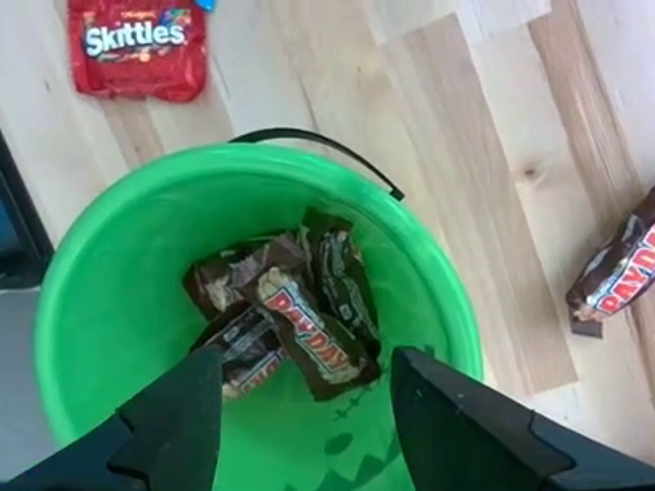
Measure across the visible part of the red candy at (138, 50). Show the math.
Actual span ≈ 8.1 cm
Edges: (71, 50), (205, 50)
Span in the image = 205 - 71 = 134 px
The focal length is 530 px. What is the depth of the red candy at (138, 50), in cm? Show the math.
Depth = focal length × actual span / span in the image = 530 × 8.1 / 134 = 32.0 cm
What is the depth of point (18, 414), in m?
1.37
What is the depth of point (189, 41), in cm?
29.6
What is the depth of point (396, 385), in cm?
10.4
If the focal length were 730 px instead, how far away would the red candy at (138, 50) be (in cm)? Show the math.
Depth = focal length × actual span / span in the image = 730 × 8.1 / 134 = 44.1 cm
